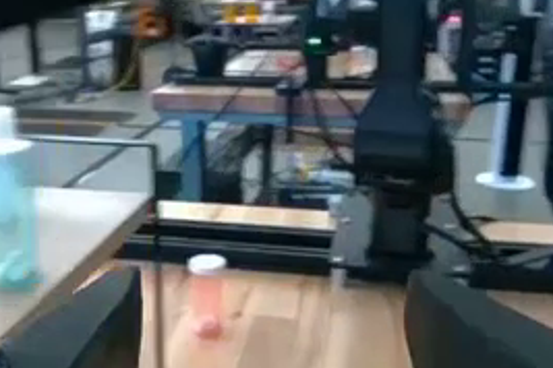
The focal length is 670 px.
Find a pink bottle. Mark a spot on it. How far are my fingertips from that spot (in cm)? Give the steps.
Where the fingertips would meet: at (288, 302), depth ≈ 11.0 cm
Pink bottle: at (206, 263), depth ≈ 53.1 cm
Ahead = object depth − fingertip depth = 53.1 − 11.0 = 42.1 cm
Right of the fingertips ≈ -2.6 cm
Down from the fingertips ≈ 4.3 cm
Straight-line distance = √(ahead² + right² + down²) = √(42.1² + (-2.6)² + 4.3²) = 42.4 cm
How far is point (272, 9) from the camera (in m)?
2.08
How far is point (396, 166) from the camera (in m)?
0.60
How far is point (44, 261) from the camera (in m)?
0.32
